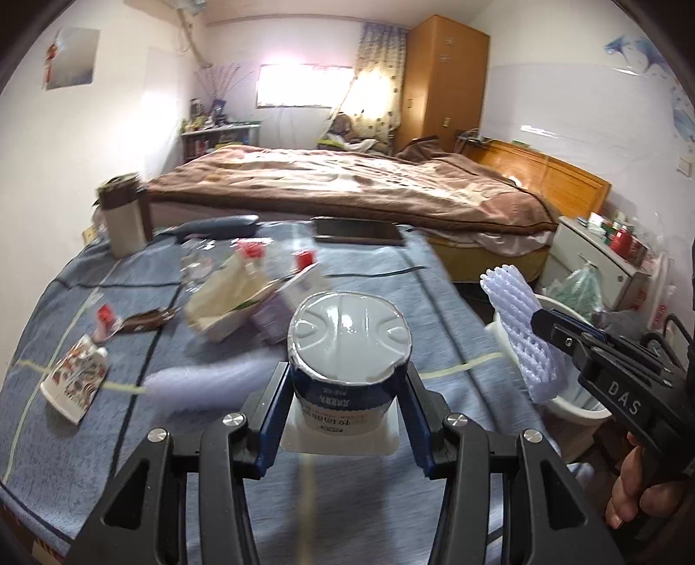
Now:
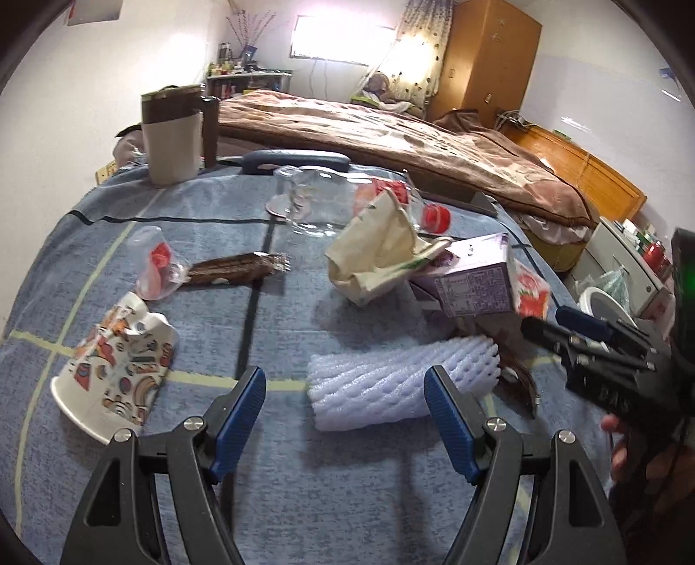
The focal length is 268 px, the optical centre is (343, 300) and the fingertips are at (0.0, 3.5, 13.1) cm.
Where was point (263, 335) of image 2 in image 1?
[155, 361]
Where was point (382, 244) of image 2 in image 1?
[231, 294]
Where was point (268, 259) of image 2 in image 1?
[167, 312]
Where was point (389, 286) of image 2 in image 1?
[233, 324]
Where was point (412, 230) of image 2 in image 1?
[254, 280]
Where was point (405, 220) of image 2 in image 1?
[247, 273]
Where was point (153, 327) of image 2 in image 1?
[92, 354]
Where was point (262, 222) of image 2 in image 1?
[176, 284]
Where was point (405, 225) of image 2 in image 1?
[247, 277]
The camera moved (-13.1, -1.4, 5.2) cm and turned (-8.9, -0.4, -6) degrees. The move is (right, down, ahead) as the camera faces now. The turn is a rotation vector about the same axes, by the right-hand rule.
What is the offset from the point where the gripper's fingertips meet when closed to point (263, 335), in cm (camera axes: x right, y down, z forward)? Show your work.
Match in image 1: (155, 361)
Lens distortion: too large to triangulate
Estimated depth ≈ 15.8 cm
Right of the camera ≈ -5.0 cm
Down from the camera ≈ 2.1 cm
From the fingertips = (right, down, depth) - fingertips = (-5.0, 2.1, 15.8) - (0.0, 3.5, 13.1) = (-5.0, -1.4, 2.7) cm
Between the fingers? no
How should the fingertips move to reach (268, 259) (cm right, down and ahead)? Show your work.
Match in image 1: (167, 312)
Lens distortion: too large to triangulate
Estimated depth ≈ 18.6 cm
Right of the camera ≈ -5.4 cm
Down from the camera ≈ -2.9 cm
From the fingertips = (right, down, depth) - fingertips = (-5.4, -2.9, 18.6) - (0.0, 3.5, 13.1) = (-5.4, -6.4, 5.5) cm
Between the fingers? no
